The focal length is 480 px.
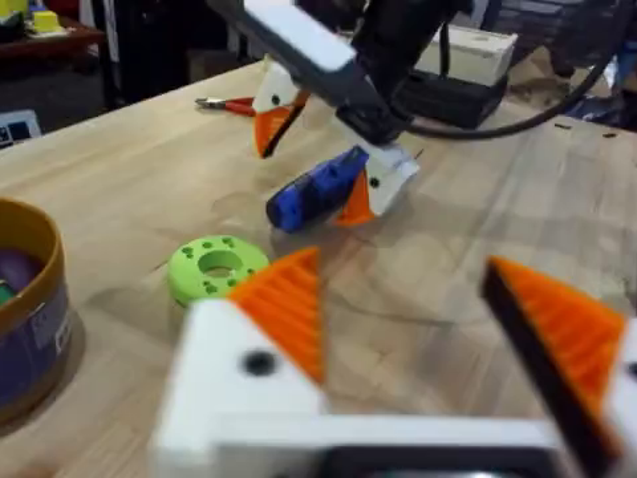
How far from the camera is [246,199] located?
539 millimetres

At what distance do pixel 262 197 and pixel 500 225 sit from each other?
0.268 metres

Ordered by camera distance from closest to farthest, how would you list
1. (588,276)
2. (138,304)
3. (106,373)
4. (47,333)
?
(47,333)
(106,373)
(138,304)
(588,276)

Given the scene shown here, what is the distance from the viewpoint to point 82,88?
324.7 centimetres

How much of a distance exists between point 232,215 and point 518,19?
4.049 feet

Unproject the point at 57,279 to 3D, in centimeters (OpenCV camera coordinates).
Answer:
(-15.8, 2.5, 28.2)

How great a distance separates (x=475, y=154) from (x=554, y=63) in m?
0.720

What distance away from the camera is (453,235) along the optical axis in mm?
525

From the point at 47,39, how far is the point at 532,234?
140.2cm

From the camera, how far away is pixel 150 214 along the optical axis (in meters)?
0.496

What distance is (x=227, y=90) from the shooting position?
0.821m

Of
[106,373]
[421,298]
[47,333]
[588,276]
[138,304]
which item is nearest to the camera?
[47,333]

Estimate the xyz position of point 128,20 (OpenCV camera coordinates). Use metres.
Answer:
(-0.929, -1.064, 2.311)

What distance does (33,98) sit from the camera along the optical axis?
3009 mm

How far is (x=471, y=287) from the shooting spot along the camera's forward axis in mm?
457

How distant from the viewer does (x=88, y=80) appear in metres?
3.381

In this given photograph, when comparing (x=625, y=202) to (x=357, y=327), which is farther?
(x=625, y=202)

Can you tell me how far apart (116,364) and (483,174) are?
512 mm

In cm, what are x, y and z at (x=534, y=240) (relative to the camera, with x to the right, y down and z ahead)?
(22.9, 0.2, 53.2)

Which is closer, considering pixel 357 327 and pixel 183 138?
pixel 357 327

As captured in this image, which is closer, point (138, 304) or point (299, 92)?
point (138, 304)

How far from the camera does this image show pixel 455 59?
2.593ft

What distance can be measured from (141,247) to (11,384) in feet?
0.648
